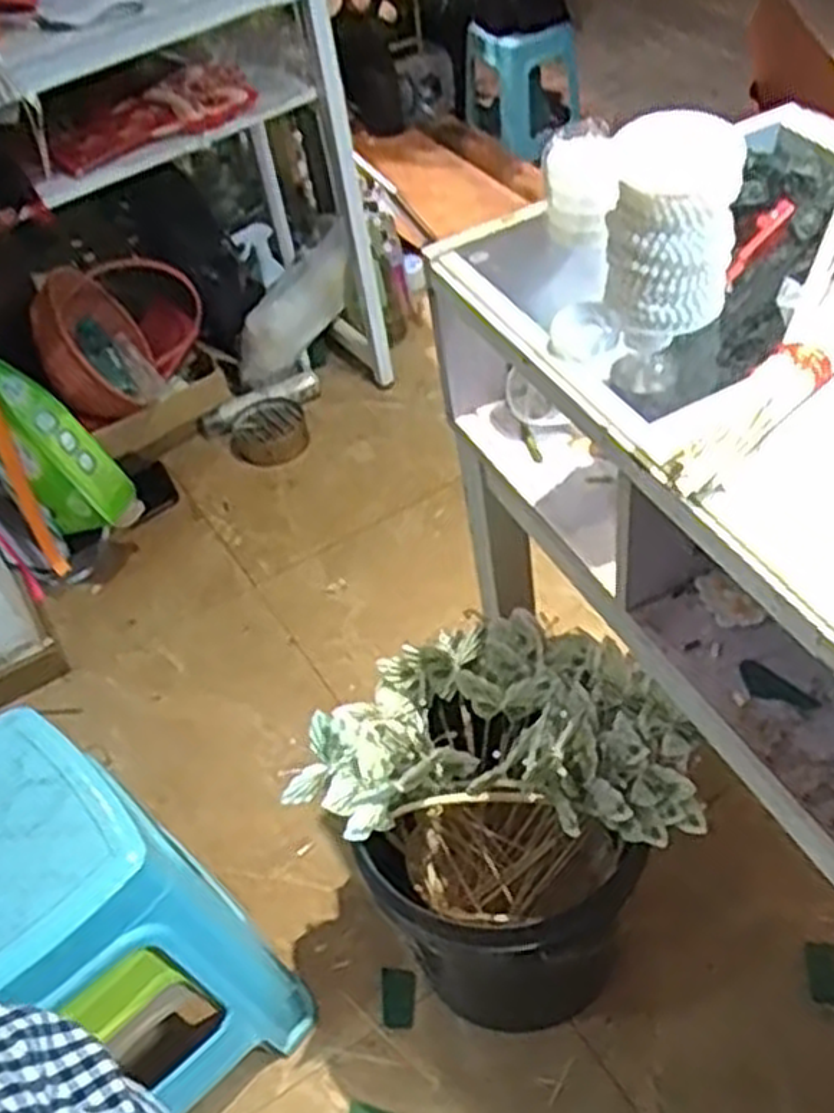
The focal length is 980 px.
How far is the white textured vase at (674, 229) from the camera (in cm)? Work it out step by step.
Edge pixels: (682, 109), (663, 348)
Physical span ≈ 17.3 cm
Span in the image = sqrt((682 - 663)^2 + (348 - 109)^2) = 240 px
Depth = focal length * physical span / span in the image = 980 * 17.3 / 240 = 70.6 cm
